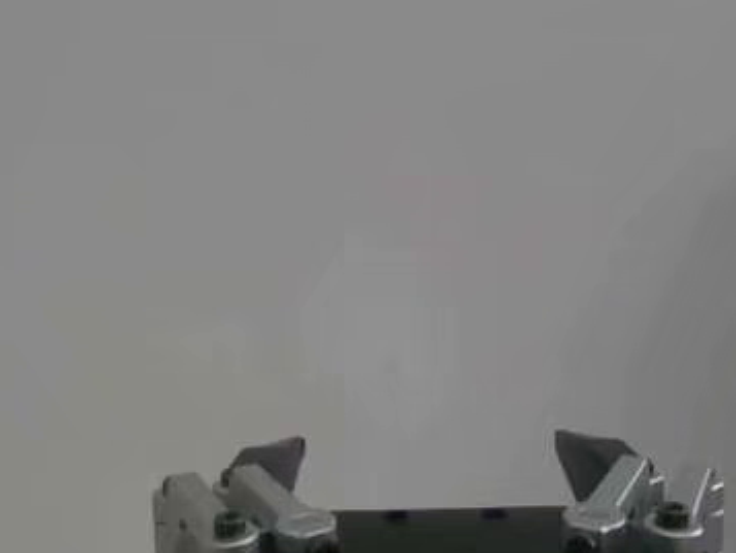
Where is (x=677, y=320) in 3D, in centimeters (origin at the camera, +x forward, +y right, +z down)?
(52.3, 24.6, 3.5)

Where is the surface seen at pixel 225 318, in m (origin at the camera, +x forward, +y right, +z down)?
(0.502, -0.102, 0.031)

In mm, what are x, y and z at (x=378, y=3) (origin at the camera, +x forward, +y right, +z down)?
(524, 9, -207)

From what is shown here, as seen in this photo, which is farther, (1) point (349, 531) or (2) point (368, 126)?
(2) point (368, 126)

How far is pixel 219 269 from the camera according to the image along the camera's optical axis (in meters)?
0.50

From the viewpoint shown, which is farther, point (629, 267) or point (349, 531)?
point (629, 267)

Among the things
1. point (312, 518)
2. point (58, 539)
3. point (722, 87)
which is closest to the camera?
point (312, 518)

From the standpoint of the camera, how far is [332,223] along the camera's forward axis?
51.1 cm

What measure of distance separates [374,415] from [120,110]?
28.7cm

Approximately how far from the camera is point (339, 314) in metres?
0.51

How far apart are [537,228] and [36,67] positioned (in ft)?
1.25

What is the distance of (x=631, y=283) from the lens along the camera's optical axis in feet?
1.71

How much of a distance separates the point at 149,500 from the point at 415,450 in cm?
19.4

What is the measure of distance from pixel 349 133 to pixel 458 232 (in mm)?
111

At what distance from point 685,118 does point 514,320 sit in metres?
0.22

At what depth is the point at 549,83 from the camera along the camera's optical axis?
0.53 m

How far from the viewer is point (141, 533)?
487mm

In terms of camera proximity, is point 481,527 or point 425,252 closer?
point 481,527

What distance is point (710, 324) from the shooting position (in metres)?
0.52

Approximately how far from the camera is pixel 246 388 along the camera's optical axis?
49.9 centimetres

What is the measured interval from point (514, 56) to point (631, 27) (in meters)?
0.10

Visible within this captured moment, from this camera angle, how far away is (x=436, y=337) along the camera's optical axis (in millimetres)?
510

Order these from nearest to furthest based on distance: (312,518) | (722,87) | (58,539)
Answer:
(312,518)
(58,539)
(722,87)
